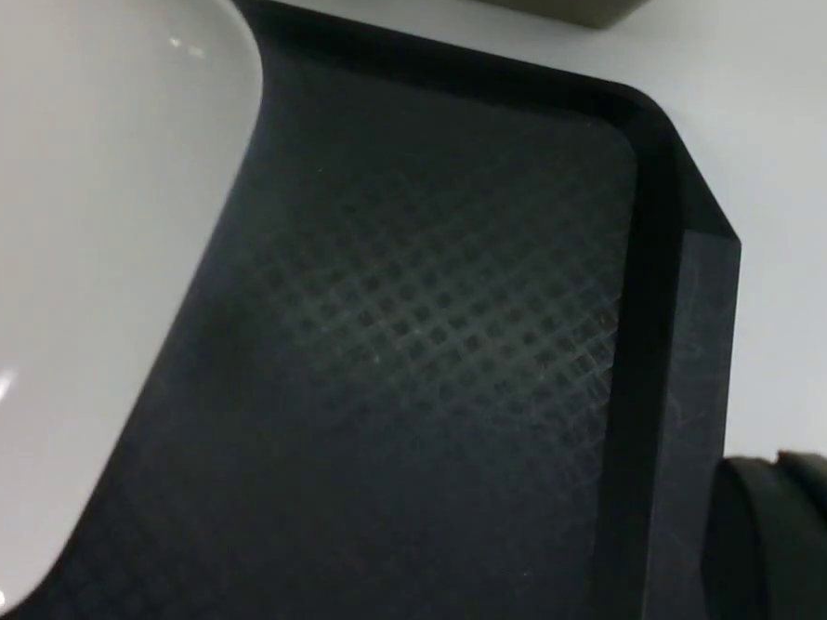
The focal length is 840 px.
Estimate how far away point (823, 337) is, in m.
0.375
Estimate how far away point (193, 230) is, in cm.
33.7
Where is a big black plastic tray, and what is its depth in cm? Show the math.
Position in the image: (418, 446)
Edges: (180, 314), (726, 380)
Size in pixels = √((726 - 180)² + (380 - 314)²) = 550 px
Physical size ≈ 21.7 cm
Depth = focal length · physical size / size in pixels = 840 · 21.7 / 550 = 33.1 cm
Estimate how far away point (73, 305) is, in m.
0.320
